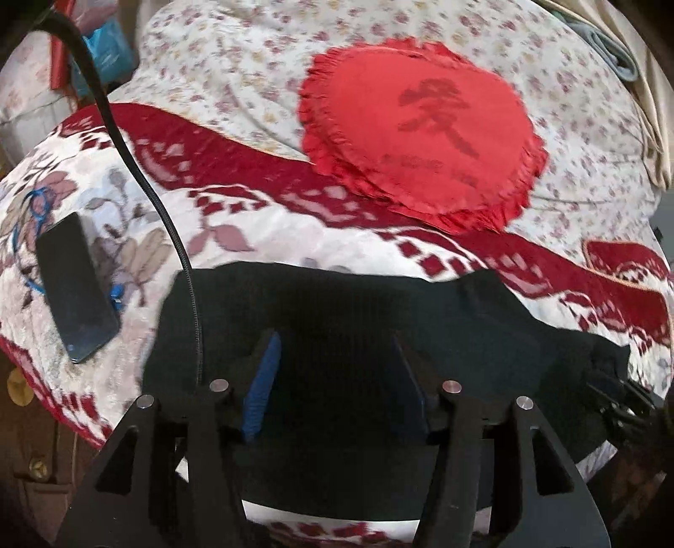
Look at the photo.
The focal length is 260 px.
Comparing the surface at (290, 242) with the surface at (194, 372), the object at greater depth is the surface at (290, 242).
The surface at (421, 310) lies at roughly 19 cm from the camera.
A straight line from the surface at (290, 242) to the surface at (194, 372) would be 15 cm long.
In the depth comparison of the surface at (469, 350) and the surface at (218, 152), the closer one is the surface at (469, 350).
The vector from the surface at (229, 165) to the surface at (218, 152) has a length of 3 cm.
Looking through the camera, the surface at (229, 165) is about 34 cm away.
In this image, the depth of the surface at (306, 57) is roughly 37 cm.
